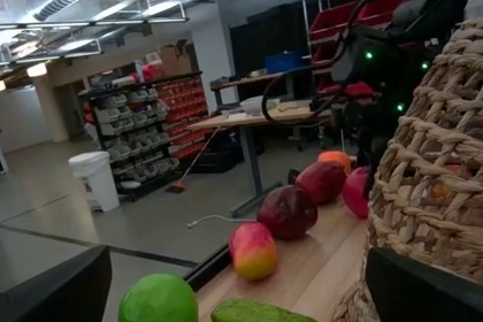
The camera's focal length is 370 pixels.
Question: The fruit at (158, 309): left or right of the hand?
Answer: left

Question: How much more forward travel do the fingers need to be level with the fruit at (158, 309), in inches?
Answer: 8.3 inches

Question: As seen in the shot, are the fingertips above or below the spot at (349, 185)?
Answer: below

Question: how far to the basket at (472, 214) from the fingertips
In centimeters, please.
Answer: 13.6 centimeters

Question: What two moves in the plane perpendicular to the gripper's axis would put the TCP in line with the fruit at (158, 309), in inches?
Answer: 2.6 inches left, 6.7 inches down

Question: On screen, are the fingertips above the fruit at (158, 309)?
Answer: yes

